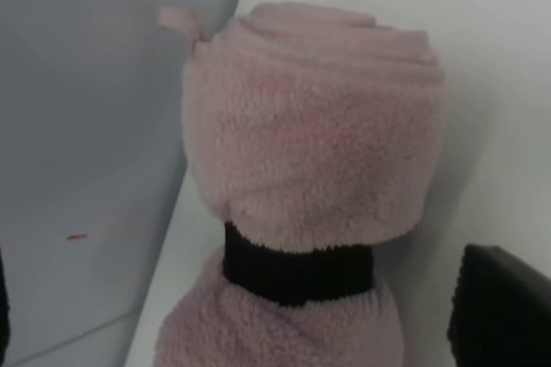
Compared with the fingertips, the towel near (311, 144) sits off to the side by 2.7 centimetres right.
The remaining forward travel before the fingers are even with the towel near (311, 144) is 9.0 centimetres.
